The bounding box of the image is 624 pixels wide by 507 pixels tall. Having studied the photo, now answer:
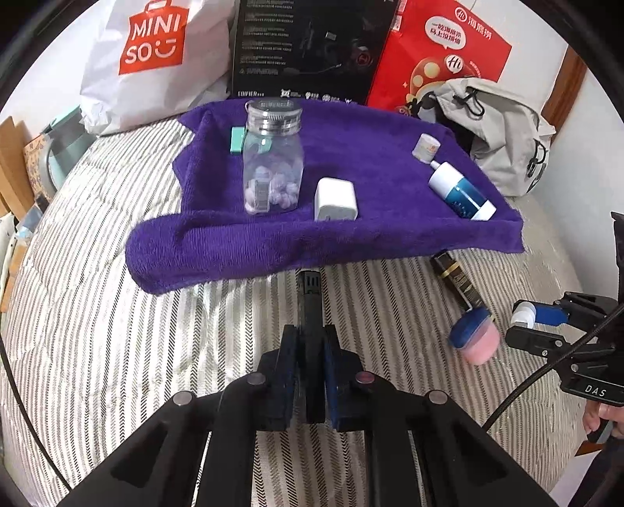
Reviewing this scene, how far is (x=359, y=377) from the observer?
7.6 centimetres

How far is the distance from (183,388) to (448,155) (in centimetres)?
39.6

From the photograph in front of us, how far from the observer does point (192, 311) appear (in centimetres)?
13.1

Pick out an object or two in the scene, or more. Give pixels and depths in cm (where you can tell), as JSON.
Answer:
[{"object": "purple towel", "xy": [351, 242], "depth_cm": 14.2}, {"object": "Miniso bag", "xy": [152, 59]}, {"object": "white charger", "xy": [335, 200], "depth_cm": 15.4}, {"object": "black carton", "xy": [308, 47]}, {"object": "clear jar", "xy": [273, 164]}, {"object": "red bag", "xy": [441, 51]}]

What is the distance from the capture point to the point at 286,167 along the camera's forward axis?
13.9 centimetres

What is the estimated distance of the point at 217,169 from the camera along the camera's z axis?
0.567 ft

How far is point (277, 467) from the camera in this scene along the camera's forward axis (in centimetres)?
9.2

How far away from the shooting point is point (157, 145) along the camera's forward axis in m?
0.215

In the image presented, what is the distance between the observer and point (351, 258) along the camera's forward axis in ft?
0.521

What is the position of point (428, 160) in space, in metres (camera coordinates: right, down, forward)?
(0.157, -0.144, 0.259)

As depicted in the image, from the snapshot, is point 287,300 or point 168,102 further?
point 168,102

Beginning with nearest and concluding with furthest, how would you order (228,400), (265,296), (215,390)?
(228,400), (215,390), (265,296)

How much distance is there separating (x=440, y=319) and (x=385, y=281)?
0.169 ft

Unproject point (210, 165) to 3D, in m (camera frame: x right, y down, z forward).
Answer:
(-0.076, -0.082, 0.163)

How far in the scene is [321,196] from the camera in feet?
0.514

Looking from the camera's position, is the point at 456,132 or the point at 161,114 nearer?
the point at 161,114

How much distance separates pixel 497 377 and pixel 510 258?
15.2cm

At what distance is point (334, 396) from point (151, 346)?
110mm
